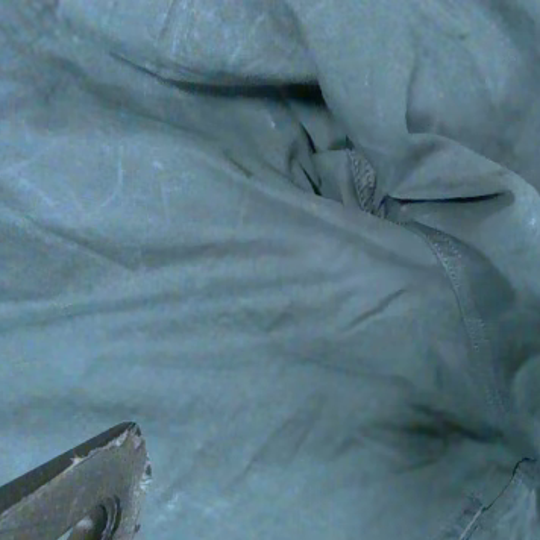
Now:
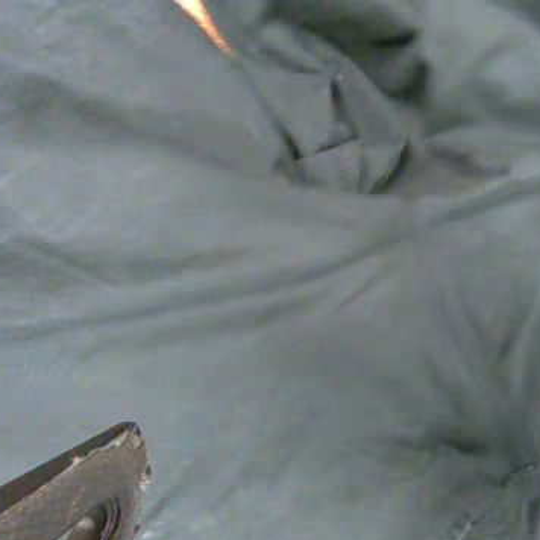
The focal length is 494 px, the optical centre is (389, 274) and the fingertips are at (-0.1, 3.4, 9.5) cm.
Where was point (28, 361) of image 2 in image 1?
[43, 345]
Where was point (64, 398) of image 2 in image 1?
[78, 381]
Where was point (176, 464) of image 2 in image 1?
[188, 449]
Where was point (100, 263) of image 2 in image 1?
[118, 249]
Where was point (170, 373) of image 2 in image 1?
[185, 359]
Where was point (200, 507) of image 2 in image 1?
[213, 489]
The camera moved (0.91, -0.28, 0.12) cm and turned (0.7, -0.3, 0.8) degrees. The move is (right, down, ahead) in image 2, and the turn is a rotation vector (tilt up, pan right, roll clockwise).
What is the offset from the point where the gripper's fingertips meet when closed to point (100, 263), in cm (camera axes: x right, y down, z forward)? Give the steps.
In image 1: (118, 249)
Lens distortion: small
Corrected for the turn = (118, 249) rotated by (-0.7, 0.3, -0.8) degrees = (121, 259)
Parallax in x = 121 - 100 = 21 px
Pixels from centre = 121 - 389 = -268 px
Depth = (focal length * move right - pixels from centre * move ahead) / parallax = (494 * 0.91 - (-268) * 0.12) / 21 = (449.54 - (-32.16)) / 21 = 481.7 / 21 = 22.9 cm
Right of the camera = (x - centre x) * depth / focal length = (100 - 389) * 22.9 / 494 = -13.4 cm
Down from the camera = (y - centre y) * depth / focal length = (263 - 274) * 22.9 / 494 = -0.5 cm
Offset = (right, down, depth) - fingertips = (-13.4, -0.5, 22.9) - (-0.1, 3.4, 9.5) = (-13.3, -3.9, 13.4) cm
Between the fingers? no
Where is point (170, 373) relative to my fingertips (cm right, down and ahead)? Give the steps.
In image 1: (185, 359)
Lens distortion: small
Corrected for the turn = (185, 359) rotated by (-0.7, 0.3, -0.8) degrees = (189, 368)
Parallax in x = 189 - 170 = 19 px
Pixels from centre = 189 - 389 = -200 px
Depth = (focal length * move right - pixels from centre * move ahead) / parallax = (494 * 0.91 - (-200) * 0.12) / 19 = (449.54 - (-24)) / 19 = 473.54 / 19 = 24.9 cm
Right of the camera = (x - centre x) * depth / focal length = (170 - 389) * 24.9 / 494 = -11.0 cm
Down from the camera = (y - centre y) * depth / focal length = (373 - 274) * 24.9 / 494 = 5.0 cm
Offset = (right, down, depth) - fingertips = (-11.0, 5.0, 24.9) - (-0.1, 3.4, 9.5) = (-10.9, 1.6, 15.4) cm
Between the fingers? no
